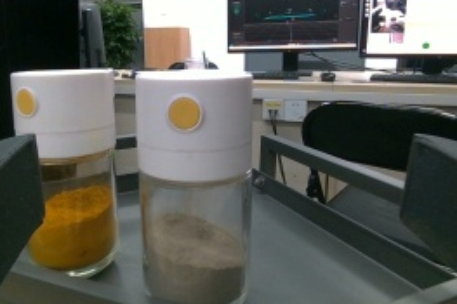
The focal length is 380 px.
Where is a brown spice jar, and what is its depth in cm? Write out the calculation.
Position in the image: (193, 191)
Edges: (139, 192), (250, 190)
Apparent size = √((250 - 139)² + (192 - 190)²) = 111 px
Physical size ≈ 5.8 cm
Distance from the camera = focal length · physical size / apparent size = 380 · 5.8 / 111 = 19.9 cm
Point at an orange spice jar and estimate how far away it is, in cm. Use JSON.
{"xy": [72, 171], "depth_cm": 22.4}
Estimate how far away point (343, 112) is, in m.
0.92
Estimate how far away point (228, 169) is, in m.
0.18
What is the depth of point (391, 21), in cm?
154.4
